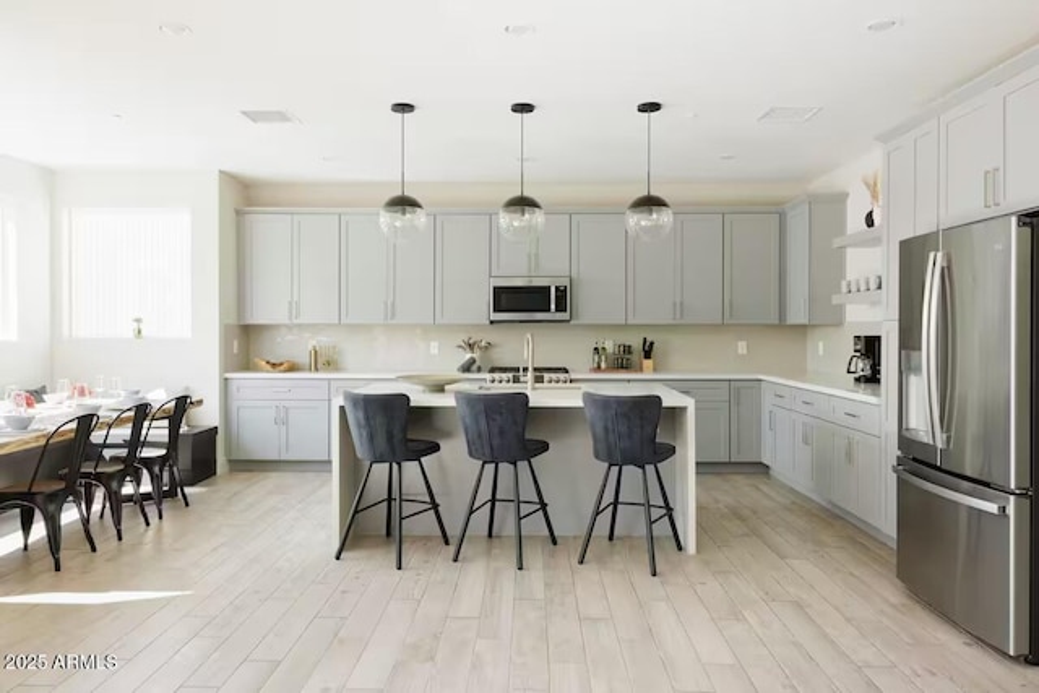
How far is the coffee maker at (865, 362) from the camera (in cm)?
524.2
